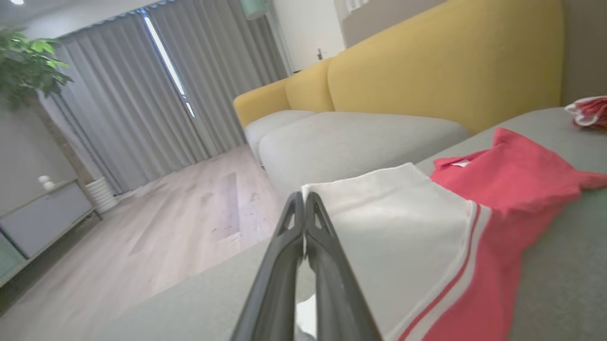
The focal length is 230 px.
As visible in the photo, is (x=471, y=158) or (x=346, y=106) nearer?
(x=471, y=158)

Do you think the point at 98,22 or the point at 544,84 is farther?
the point at 98,22

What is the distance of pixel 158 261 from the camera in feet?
3.900

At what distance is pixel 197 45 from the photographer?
3.008m

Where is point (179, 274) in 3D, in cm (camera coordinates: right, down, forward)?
(-56.3, 42.7, 103.3)

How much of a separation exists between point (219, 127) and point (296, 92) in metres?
1.645

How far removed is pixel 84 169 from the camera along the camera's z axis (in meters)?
2.470

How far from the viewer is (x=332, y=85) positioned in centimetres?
150.0

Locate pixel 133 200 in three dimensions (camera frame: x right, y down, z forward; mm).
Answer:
(-1963, 232, 2624)

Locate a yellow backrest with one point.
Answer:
(427, 62)

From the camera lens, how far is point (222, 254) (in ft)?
3.488

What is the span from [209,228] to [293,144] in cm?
77.2

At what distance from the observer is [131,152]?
3140 mm

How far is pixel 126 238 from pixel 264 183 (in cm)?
106.4

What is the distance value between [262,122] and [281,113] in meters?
0.204

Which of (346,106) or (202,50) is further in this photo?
(202,50)

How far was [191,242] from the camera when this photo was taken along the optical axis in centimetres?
126.3

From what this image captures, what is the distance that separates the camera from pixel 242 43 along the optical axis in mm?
3145
